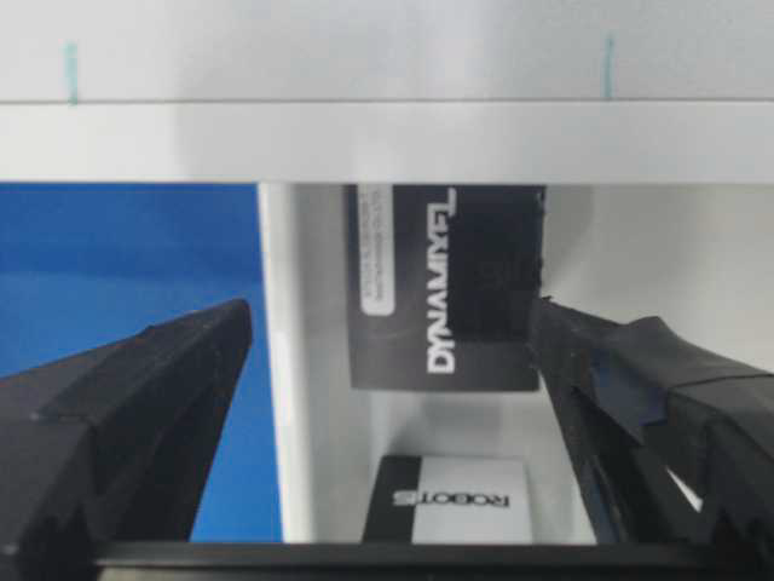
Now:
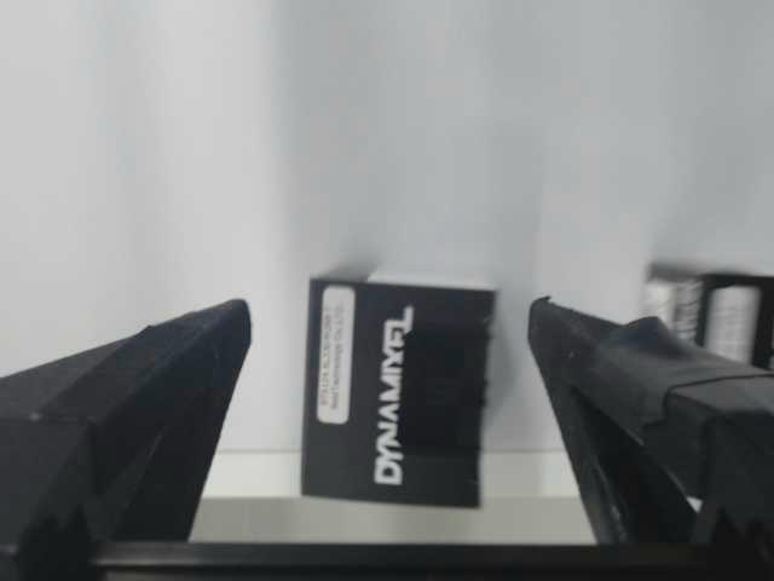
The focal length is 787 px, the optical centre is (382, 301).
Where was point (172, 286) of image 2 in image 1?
out of view
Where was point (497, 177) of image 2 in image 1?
out of view
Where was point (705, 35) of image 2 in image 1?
out of view
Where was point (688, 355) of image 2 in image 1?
on the gripper
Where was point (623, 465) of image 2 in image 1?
on the gripper
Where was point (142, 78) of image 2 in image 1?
out of view
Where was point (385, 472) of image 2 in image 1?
moved
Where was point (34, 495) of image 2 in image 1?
on the gripper
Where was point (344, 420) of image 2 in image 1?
moved
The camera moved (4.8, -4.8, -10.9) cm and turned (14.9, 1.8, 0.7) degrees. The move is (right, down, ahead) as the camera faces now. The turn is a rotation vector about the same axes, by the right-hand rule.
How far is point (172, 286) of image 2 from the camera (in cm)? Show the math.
Same point in image 1: out of view, so can't triangulate
Estimated depth: about 25.7 cm
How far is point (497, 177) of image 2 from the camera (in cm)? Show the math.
Same point in image 1: out of view, so can't triangulate
Estimated depth: about 24.5 cm
